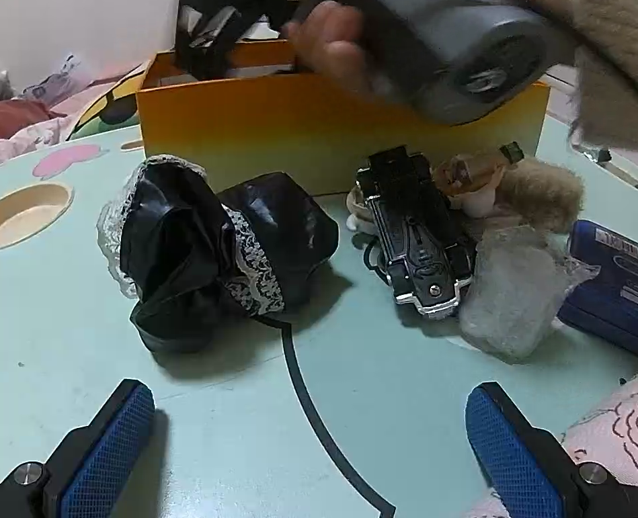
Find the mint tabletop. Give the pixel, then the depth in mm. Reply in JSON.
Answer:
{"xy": [189, 495], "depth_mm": 97}

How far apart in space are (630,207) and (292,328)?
0.27 metres

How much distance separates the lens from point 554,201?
0.627ft

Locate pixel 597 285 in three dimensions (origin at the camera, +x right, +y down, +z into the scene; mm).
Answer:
(111, 9, 139)

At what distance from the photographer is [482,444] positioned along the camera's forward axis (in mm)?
101

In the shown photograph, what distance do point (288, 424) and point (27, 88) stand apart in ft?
4.51

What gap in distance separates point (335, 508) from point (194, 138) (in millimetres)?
164

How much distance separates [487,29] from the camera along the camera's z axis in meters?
0.09

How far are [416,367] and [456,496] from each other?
0.156 feet

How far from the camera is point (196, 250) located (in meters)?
0.12

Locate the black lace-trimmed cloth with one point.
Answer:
(209, 253)

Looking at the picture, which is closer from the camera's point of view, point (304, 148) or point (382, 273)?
point (382, 273)

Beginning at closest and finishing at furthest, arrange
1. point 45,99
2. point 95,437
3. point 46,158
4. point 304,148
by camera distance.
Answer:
point 95,437
point 304,148
point 46,158
point 45,99

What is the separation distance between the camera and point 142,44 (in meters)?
1.16

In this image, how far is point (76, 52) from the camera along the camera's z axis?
42.14 inches

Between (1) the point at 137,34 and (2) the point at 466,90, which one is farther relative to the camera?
(1) the point at 137,34

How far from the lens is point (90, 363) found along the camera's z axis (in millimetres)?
129

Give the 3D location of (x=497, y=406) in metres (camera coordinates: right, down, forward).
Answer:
(0.047, 0.038, 0.096)

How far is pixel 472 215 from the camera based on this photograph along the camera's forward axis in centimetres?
18.3
